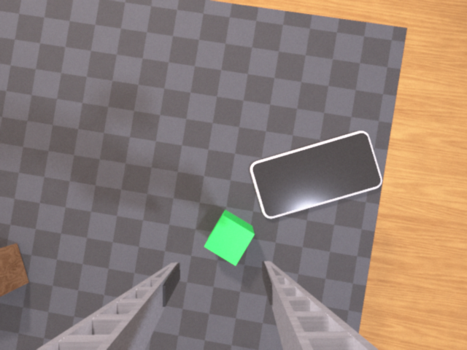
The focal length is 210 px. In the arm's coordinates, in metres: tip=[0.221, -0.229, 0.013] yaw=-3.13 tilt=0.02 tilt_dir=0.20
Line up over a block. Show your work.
Block: at (230, 238)
Going straight down, the gripper lands at: (227, 236)
Offset right in the picture ≈ 0.003 m
Offset up in the picture ≈ -0.001 m
Picture right, in the arm's axes = (cos(yaw), sin(yaw)) = (cos(-3.13), sin(-3.13)) = (-1.000, -0.012)
Picture up, in the arm's axes = (-sin(yaw), cos(yaw)) = (0.012, -1.000)
Move = offset right · picture right + offset up · picture up = 0.003 · (-1.000, -0.012) + (-0.001) · (0.012, -1.000) = (-0.003, 0.001) m
Goal = tip + move = (0.221, -0.229) + (-0.003, 0.001) = (0.218, -0.228) m
Distance to move = √((-0.003)² + 0.001²) = 0.003 m
Lined up to begin with (within 0.02 m)? 0.003 < 0.02, so yes
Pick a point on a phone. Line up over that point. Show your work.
Phone: at (316, 174)
Going straight down, the gripper lands at: (227, 236)
Offset right in the picture ≈ 0.105 m
Offset up in the picture ≈ 0.065 m
Picture right, in the arm's axes = (cos(yaw), sin(yaw)) = (cos(-3.13), sin(-3.13)) = (-1.000, -0.012)
Picture up, in the arm's axes = (-sin(yaw), cos(yaw)) = (0.012, -1.000)
Move = offset right · picture right + offset up · picture up = 0.105 · (-1.000, -0.012) + 0.065 · (0.012, -1.000) = (-0.104, -0.066) m
Goal = tip + move = (0.221, -0.229) + (-0.104, -0.066) = (0.117, -0.295) m
Distance to move = √((-0.104)² + (-0.066)²) = 0.123 m
Lined up to begin with (within 0.02 m)? 0.123 ≥ 0.02, so no
